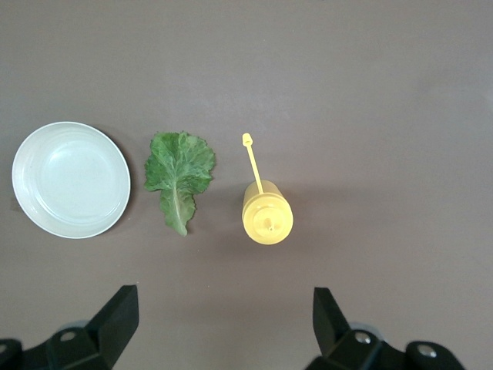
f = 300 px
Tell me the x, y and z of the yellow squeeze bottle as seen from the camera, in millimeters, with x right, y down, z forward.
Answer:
(23, 35, 355)
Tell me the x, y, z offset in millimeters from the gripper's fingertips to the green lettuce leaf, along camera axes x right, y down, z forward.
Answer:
(-105, -94, 337)
